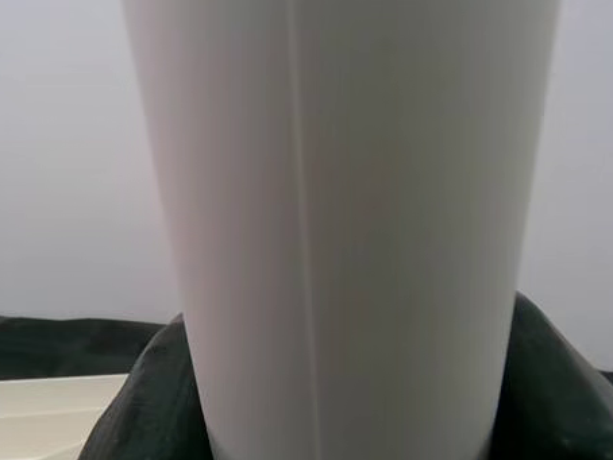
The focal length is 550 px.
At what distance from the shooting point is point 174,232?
5.7cm

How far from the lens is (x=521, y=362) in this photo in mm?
62

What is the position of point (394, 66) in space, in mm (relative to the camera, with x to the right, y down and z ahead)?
(8, -15, 51)

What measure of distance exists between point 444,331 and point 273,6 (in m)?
0.035

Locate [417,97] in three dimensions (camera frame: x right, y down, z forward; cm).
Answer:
(1.0, -1.2, 5.2)

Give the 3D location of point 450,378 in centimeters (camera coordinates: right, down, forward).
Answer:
(1.5, 1.5, 5.5)

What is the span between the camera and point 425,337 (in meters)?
0.054

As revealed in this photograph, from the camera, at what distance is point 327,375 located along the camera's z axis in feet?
0.174

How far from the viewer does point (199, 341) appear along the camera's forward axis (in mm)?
58

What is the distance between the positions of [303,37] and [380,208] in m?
0.018

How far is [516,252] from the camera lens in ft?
0.196

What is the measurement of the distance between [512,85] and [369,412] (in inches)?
1.42

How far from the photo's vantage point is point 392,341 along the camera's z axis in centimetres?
5.3

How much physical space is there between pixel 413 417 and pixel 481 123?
3.1 centimetres

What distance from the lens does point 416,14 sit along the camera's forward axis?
0.050m

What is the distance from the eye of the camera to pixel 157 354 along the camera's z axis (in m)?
0.068

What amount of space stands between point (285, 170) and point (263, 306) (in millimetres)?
14
